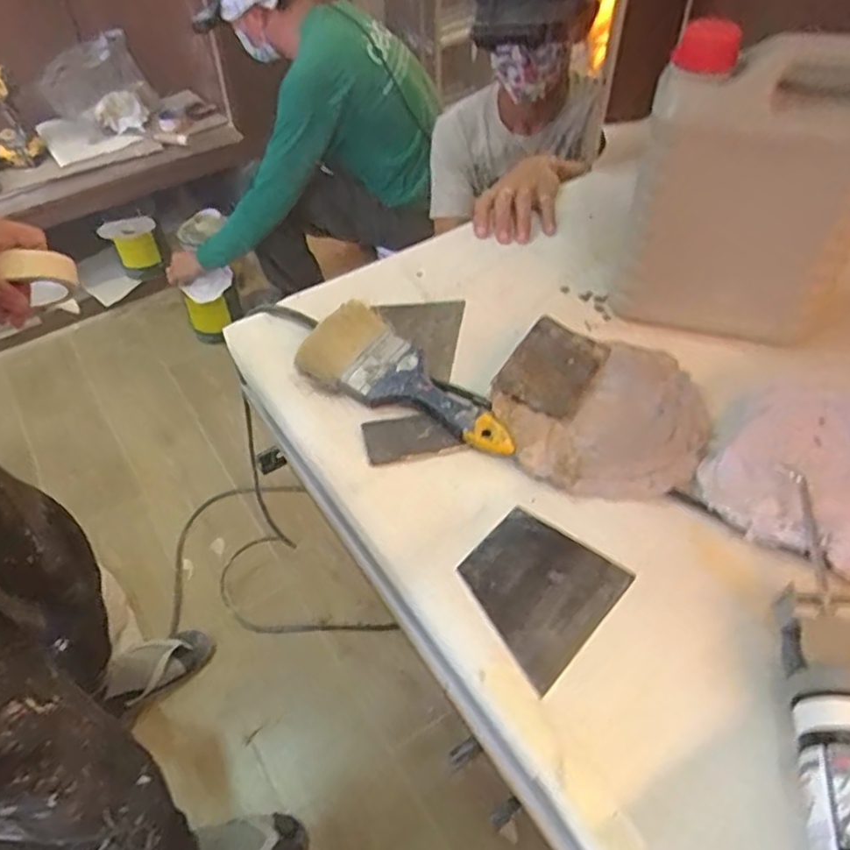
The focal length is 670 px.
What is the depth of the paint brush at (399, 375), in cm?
59.6
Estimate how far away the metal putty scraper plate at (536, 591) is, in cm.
47.3
